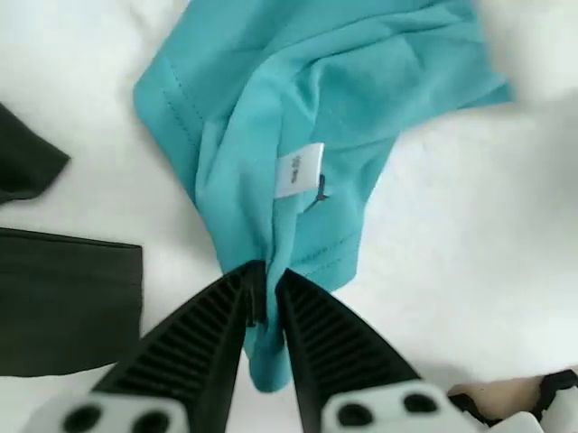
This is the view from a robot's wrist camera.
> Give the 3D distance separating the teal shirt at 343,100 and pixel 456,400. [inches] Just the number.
6.7
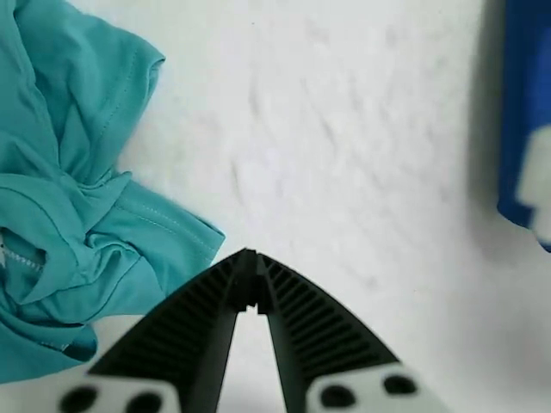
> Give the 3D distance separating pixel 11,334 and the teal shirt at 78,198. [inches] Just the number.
3.0
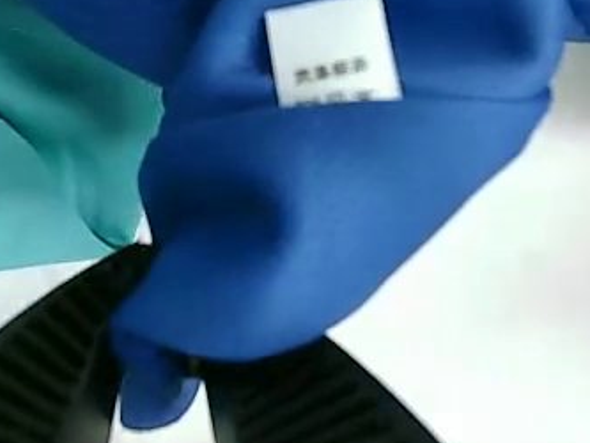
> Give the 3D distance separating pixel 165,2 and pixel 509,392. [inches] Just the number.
5.4
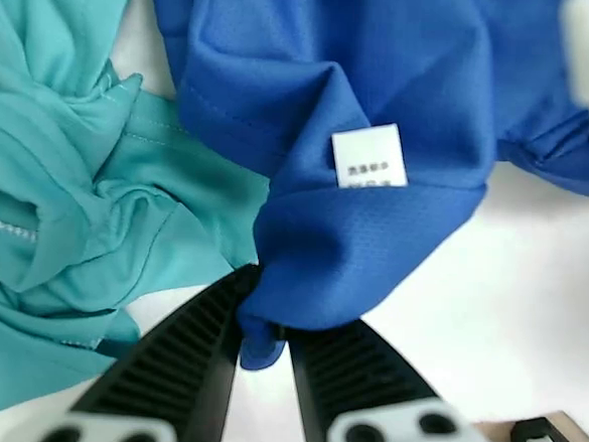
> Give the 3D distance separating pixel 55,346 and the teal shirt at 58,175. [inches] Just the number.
2.6
